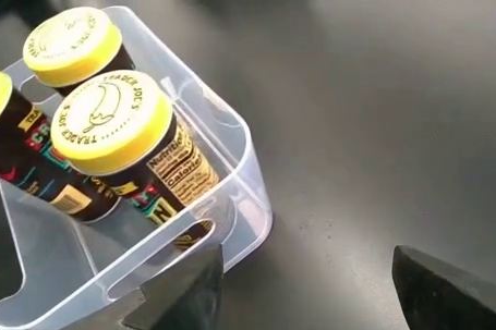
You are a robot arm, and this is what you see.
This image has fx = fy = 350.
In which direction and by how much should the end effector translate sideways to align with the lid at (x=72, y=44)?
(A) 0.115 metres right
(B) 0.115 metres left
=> B
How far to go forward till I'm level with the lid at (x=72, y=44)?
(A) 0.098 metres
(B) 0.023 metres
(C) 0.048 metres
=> A
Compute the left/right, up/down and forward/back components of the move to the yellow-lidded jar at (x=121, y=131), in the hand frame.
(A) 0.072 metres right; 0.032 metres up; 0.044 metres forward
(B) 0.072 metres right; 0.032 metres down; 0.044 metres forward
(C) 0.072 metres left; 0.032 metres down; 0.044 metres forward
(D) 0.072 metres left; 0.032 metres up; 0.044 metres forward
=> D
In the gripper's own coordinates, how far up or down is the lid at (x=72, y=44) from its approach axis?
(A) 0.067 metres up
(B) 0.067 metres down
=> A
